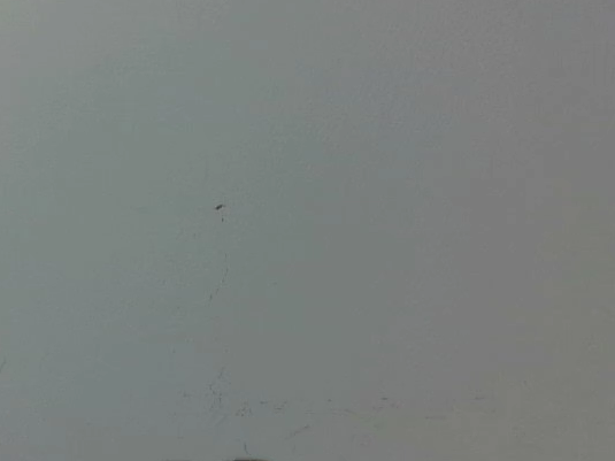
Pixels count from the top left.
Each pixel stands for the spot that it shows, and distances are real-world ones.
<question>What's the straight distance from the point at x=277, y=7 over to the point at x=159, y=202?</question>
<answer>Best guess: 92mm.</answer>
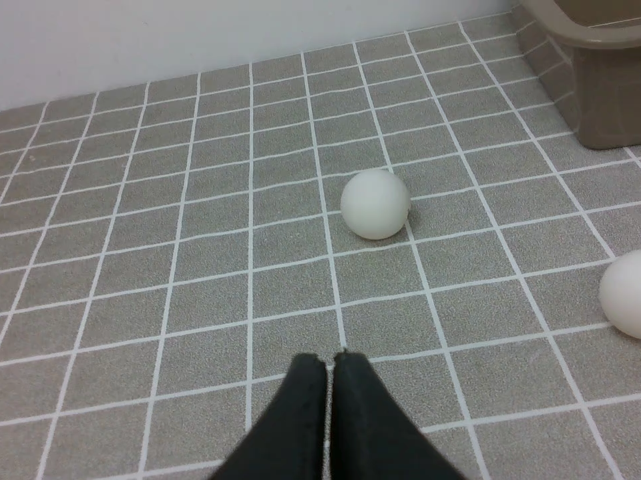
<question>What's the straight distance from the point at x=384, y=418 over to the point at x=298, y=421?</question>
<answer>Best guess: 13mm.</answer>
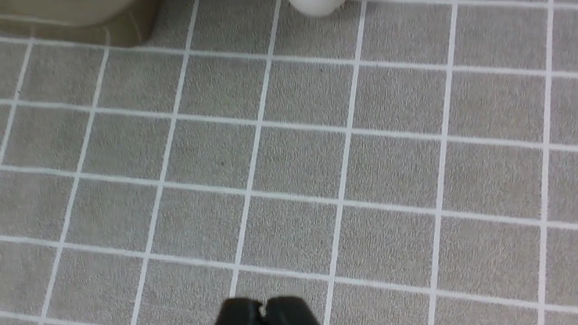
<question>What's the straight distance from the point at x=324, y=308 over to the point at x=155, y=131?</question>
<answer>Best guess: 132mm.</answer>
